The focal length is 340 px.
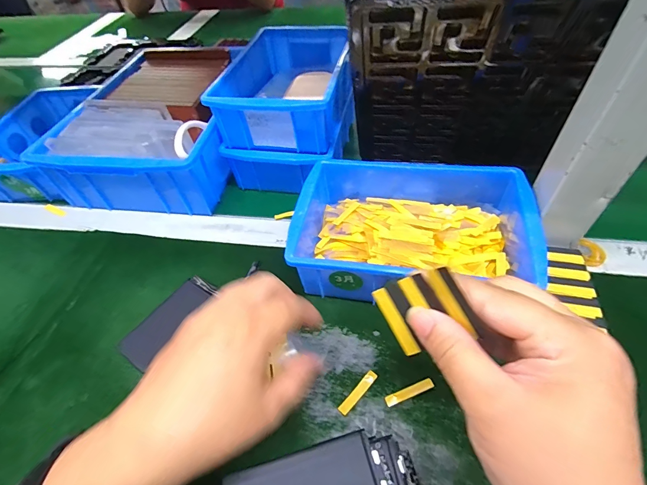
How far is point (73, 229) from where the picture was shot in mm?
420

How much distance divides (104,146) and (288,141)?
0.216 m

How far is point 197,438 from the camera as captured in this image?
0.545 ft

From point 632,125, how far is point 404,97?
16.9cm

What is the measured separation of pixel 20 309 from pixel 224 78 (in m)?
0.318

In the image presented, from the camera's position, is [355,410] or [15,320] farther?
[15,320]

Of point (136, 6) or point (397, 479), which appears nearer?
point (397, 479)

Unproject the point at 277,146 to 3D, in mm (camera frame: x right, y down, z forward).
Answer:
(-50, -105, 377)

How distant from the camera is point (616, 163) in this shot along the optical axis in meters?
0.236

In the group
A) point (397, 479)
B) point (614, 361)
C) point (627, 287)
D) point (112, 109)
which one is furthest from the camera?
point (112, 109)

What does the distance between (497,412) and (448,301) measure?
1.99 inches

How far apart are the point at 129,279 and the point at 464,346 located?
0.328 metres

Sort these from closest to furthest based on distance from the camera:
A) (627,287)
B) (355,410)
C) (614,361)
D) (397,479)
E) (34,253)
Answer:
(614,361) < (397,479) < (355,410) < (627,287) < (34,253)

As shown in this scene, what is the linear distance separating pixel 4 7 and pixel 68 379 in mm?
1827

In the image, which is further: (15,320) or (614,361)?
(15,320)

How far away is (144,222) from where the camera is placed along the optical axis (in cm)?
40.6

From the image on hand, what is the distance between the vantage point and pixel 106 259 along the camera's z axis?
1.230 feet

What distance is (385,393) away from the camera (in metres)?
0.266

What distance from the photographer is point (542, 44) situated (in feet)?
0.812

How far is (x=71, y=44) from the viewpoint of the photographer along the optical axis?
869 mm

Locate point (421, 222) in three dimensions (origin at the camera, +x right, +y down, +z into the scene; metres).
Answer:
(0.097, -0.019, 0.339)

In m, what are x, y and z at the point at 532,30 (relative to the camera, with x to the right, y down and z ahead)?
(0.145, -0.147, 0.239)

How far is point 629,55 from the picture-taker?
19.4 cm
